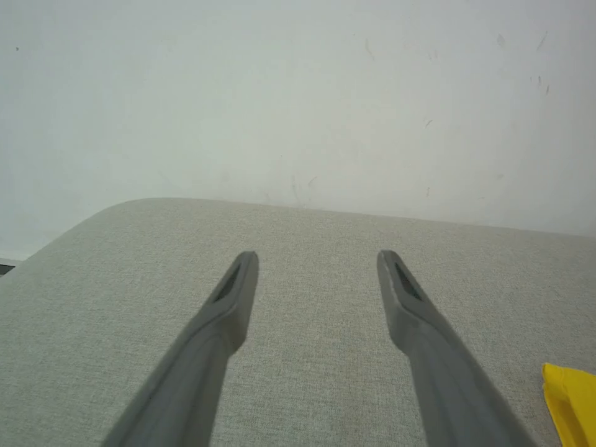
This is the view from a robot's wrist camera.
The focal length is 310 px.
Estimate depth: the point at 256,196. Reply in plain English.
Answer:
Close to 67.6 centimetres.
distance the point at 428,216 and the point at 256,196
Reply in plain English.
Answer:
36.6 centimetres or so.
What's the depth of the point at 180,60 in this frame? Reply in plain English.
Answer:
About 55.6 centimetres from the camera.
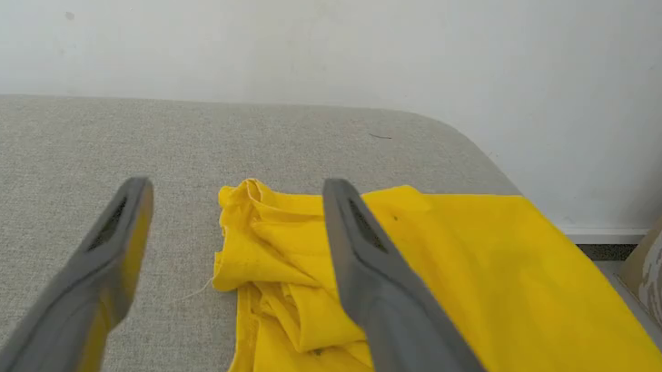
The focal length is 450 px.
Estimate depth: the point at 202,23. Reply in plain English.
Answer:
Close to 51.1 centimetres.
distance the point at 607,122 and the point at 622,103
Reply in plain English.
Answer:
3.3 centimetres or so.
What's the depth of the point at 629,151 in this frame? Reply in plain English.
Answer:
About 77.1 centimetres from the camera.
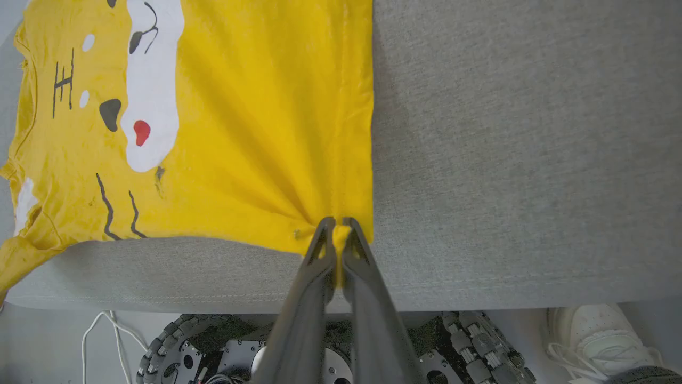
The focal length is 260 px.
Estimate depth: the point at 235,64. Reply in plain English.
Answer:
Close to 16.2 centimetres.
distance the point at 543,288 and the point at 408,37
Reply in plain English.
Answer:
15.2 centimetres or so.
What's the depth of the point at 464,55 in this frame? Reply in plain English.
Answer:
About 12.8 centimetres from the camera.
